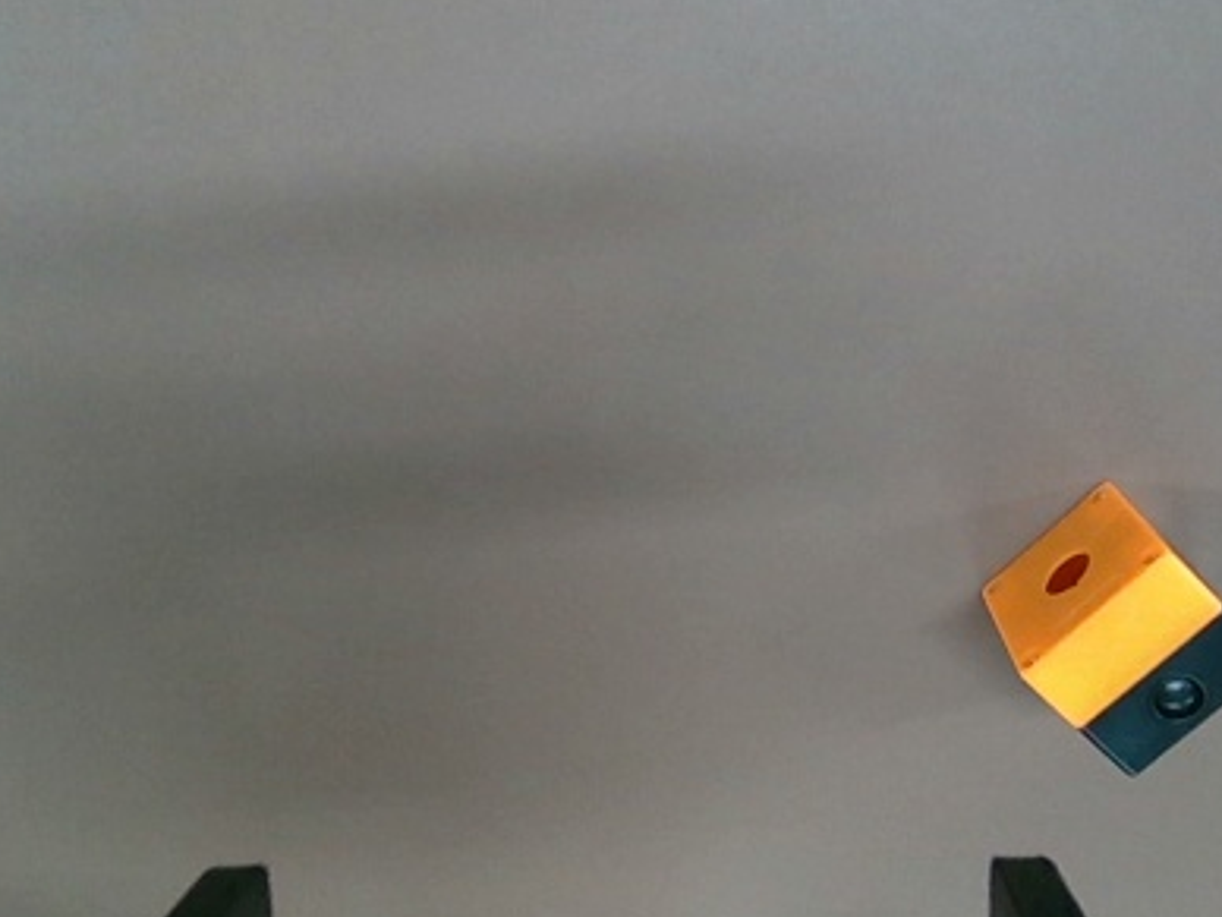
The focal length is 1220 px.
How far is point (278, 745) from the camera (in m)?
0.54
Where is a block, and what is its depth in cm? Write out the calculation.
Location: (1116, 631)
Edges: (1035, 543), (1198, 724)
Size in the image = √((1198 − 1035)² + (724 − 543)²) = 244 px
Physical size ≈ 9.2 cm
Distance from the camera = focal length × physical size ÷ size in the image = 1220 × 9.2 ÷ 244 = 46.0 cm
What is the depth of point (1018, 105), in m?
0.46
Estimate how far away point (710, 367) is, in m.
0.49
